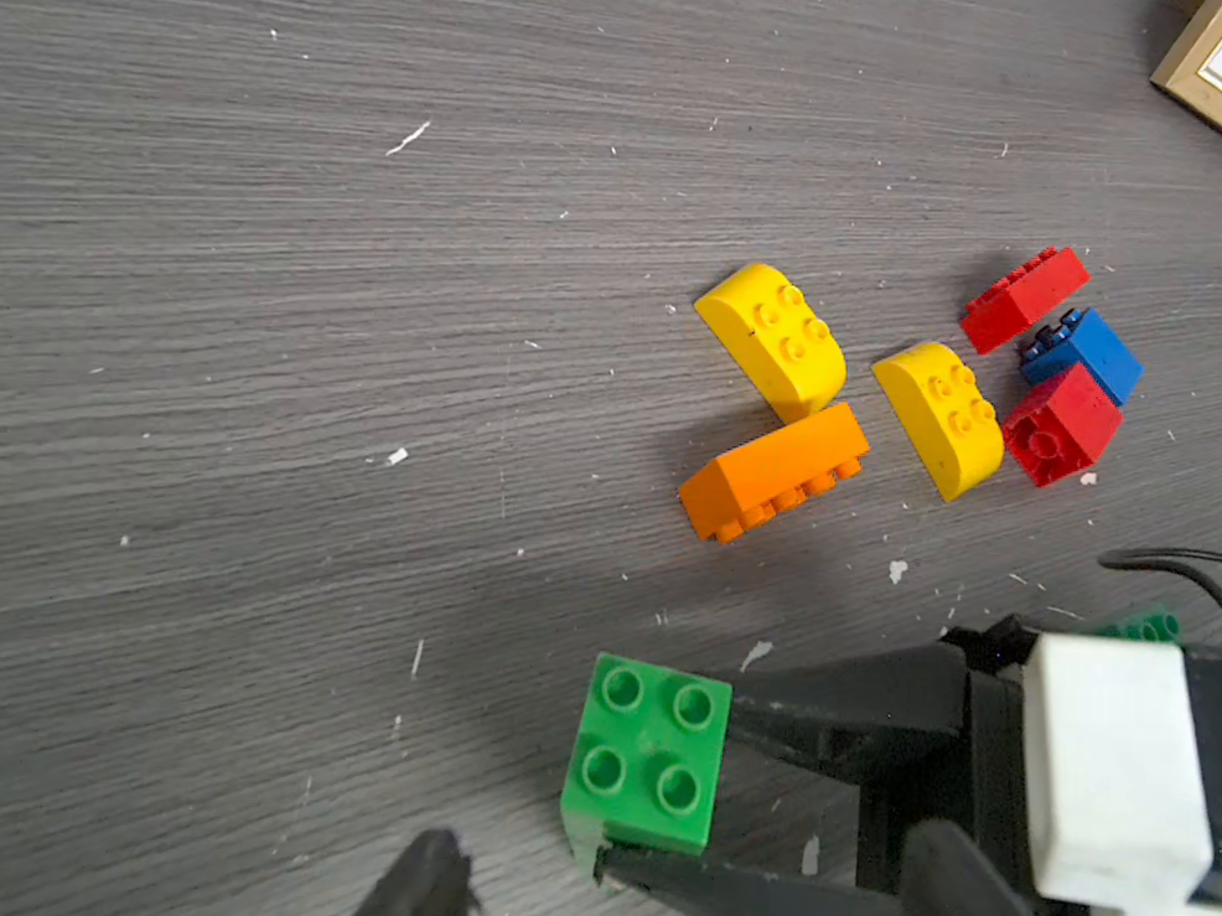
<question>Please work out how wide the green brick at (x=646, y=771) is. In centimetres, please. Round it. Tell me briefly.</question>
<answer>The span of the green brick at (x=646, y=771) from edge to edge is 3 cm.</answer>
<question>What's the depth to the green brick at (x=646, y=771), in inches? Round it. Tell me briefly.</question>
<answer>Relative to the camera, the green brick at (x=646, y=771) sits at a depth of 7 in.</answer>
